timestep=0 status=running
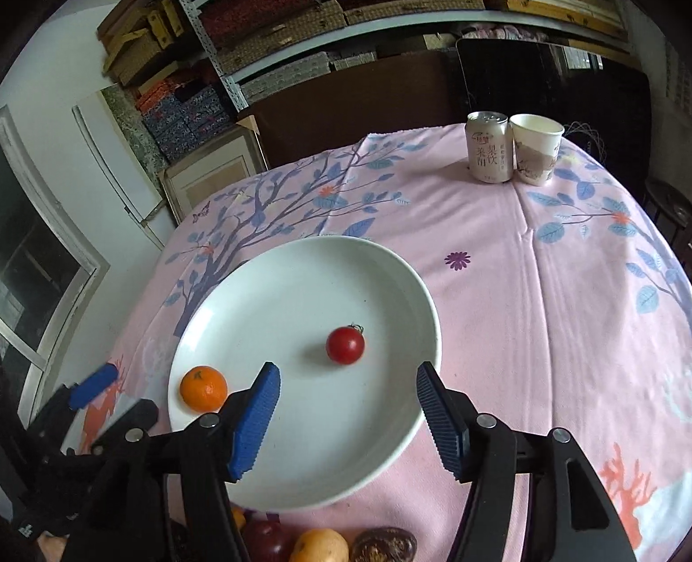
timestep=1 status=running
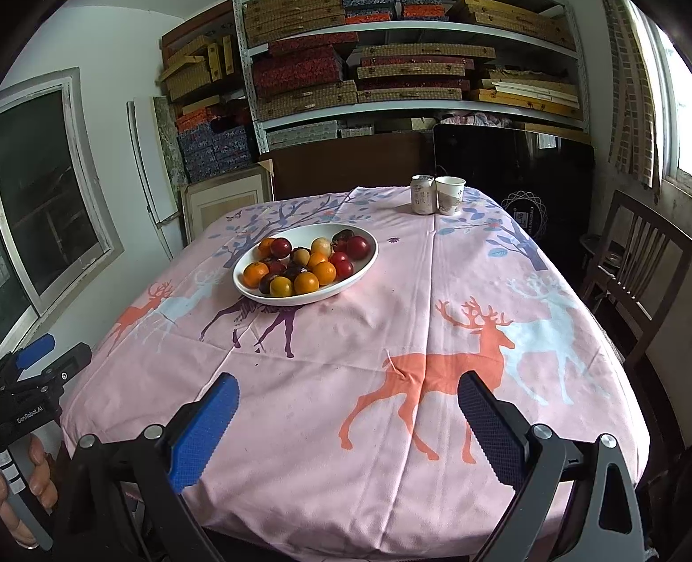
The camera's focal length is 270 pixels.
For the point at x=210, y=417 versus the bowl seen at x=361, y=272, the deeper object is the bowl seen at x=361, y=272.
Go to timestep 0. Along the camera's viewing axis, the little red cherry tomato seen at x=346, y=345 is 20.0 centimeters out.
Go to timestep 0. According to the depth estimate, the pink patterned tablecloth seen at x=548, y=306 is 18.4 centimeters from the camera.
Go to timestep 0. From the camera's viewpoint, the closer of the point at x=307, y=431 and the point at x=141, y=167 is the point at x=307, y=431.
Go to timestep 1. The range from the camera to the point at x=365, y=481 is 17.7 centimeters.
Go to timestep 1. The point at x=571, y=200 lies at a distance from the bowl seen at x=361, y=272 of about 145.6 centimeters.
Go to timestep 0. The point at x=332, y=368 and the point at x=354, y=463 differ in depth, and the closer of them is the point at x=354, y=463.
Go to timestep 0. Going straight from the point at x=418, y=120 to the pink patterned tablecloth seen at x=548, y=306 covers 98.8 centimeters.
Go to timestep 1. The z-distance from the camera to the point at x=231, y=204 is 145.4 centimeters.
